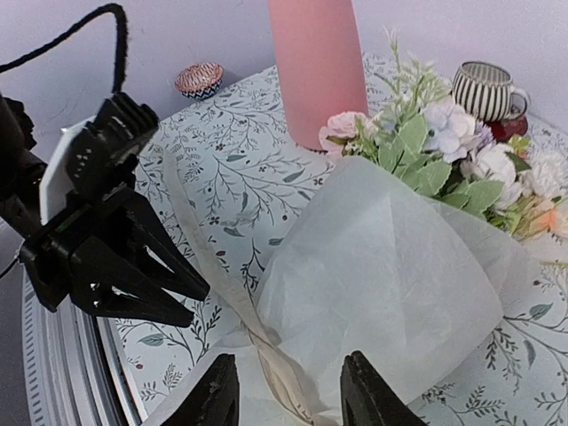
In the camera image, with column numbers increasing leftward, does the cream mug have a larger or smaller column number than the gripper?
Smaller

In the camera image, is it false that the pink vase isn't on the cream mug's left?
Yes

